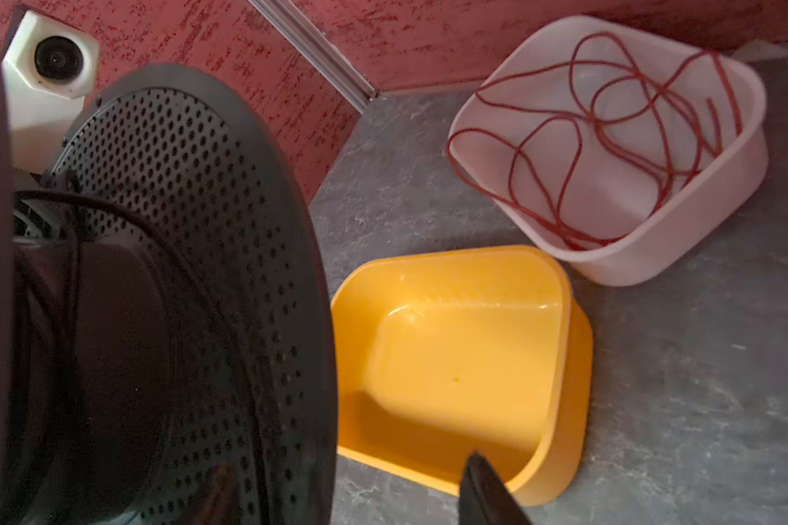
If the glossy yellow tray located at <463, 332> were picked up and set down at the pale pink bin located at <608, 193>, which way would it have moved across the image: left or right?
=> right
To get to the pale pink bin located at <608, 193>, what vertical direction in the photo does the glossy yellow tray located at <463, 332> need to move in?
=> up
